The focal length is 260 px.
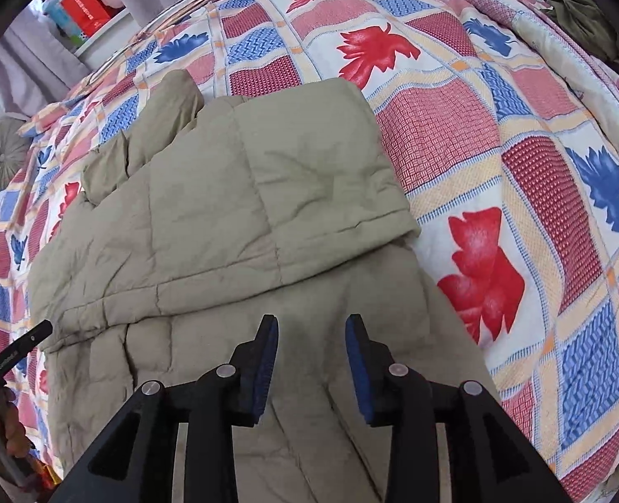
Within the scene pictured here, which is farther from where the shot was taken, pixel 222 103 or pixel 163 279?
pixel 222 103

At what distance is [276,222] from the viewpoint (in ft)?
0.53

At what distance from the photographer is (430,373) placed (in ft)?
0.39

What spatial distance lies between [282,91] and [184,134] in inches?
4.47

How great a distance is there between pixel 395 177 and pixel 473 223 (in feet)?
0.22

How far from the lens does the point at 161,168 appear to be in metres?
0.20

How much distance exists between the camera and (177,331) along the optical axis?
17.3 centimetres

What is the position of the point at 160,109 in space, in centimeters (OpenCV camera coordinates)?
(-16.6, -16.1, 21.8)

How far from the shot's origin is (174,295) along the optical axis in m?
0.17

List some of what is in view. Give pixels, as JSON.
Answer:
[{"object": "red box", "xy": [87, 11]}, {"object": "bedspread", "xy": [524, 162]}]

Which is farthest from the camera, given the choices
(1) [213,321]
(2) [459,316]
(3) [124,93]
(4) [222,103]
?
(3) [124,93]

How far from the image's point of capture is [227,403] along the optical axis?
0.07 metres

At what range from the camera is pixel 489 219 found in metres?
0.15

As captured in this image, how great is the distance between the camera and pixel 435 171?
0.579 ft

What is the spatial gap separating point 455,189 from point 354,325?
0.13m

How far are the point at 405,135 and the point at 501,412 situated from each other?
20.6cm

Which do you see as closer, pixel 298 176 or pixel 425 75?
pixel 298 176

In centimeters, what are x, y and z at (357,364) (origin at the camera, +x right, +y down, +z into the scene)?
(1.7, 4.1, 8.6)
